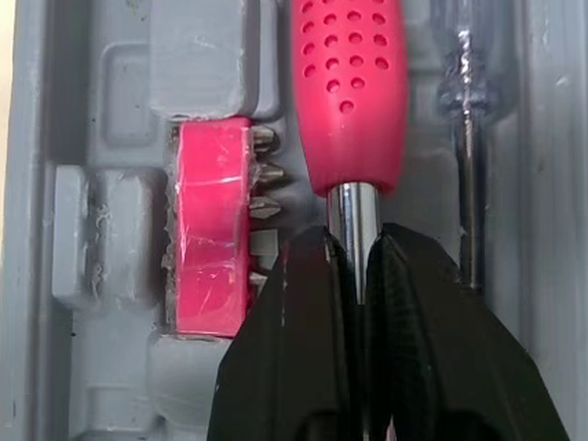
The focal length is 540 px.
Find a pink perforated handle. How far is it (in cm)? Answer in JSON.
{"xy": [346, 31], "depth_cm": 10.3}
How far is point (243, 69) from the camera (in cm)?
11.8
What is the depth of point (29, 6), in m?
0.126
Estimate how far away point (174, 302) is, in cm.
12.3
